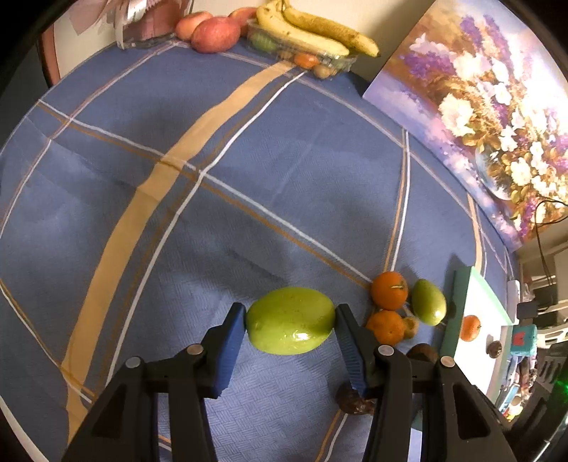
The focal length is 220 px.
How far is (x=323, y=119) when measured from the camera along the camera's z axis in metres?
0.23

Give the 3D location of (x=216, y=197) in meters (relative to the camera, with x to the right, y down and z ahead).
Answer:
(-0.056, -0.041, 0.163)

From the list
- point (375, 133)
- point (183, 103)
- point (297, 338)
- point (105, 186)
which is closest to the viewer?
point (297, 338)

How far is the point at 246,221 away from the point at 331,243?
0.242 ft

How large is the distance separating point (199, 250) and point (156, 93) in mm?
203

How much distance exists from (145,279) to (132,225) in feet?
0.14

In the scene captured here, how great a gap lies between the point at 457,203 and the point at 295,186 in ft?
0.99

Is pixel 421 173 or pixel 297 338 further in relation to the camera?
pixel 421 173

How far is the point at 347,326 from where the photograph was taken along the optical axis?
0.09 m

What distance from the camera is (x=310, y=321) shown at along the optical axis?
10.3 centimetres

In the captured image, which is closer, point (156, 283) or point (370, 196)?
point (156, 283)

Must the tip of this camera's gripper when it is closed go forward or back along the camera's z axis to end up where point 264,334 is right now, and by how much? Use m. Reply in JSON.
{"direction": "back", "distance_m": 0.029}

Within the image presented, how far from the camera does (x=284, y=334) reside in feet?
0.33

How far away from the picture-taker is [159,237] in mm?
142

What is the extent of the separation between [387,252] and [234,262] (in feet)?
0.48

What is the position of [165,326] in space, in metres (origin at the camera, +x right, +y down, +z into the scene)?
(-0.085, 0.054, 0.129)

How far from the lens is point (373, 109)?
0.28 meters

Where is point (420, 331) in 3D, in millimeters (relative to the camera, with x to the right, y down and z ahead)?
(147, 90, 197)

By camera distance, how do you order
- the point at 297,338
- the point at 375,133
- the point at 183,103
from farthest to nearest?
the point at 375,133, the point at 183,103, the point at 297,338

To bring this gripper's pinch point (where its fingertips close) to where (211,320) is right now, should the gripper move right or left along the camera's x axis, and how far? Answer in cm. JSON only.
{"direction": "left", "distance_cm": 5.3}

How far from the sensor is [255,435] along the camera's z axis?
124 millimetres

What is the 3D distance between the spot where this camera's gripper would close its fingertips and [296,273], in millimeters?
43

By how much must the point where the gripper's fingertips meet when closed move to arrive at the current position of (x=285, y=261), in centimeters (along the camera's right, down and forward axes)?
(-0.1, -2.6, 3.8)

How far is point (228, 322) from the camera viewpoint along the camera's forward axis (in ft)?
0.31

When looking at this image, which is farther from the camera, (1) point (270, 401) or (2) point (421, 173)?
(2) point (421, 173)

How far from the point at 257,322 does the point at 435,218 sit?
0.27 m

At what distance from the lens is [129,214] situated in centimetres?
13.7
